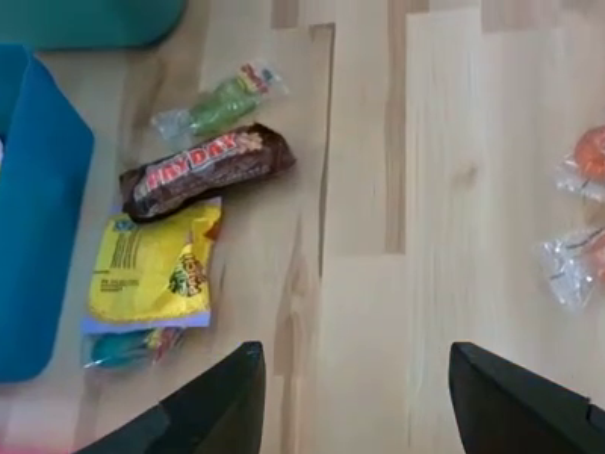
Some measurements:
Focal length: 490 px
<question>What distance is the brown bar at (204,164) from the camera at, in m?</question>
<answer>0.27 m</answer>
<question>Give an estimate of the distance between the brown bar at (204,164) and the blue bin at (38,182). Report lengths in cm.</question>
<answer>9 cm</answer>
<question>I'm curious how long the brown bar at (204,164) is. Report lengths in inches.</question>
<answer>4 in</answer>
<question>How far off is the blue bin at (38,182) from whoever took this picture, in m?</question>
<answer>0.27 m</answer>
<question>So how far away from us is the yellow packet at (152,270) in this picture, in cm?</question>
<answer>27 cm</answer>
